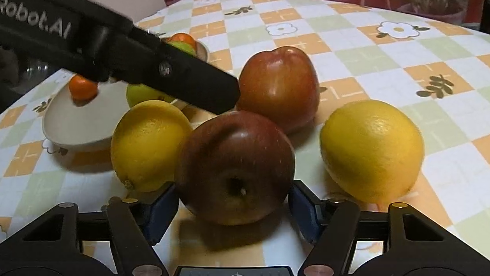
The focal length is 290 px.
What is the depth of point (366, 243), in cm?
12.7
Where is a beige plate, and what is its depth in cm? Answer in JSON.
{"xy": [85, 126], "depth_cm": 27.5}
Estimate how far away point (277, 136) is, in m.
0.130
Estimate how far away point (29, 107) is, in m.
0.370
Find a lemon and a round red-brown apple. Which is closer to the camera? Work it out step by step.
Lemon: at (150, 134), depth ≈ 16.9 cm
Round red-brown apple: at (235, 172), depth ≈ 11.9 cm
Compare the depths: 11.9 < 16.9
Closer to the camera: round red-brown apple
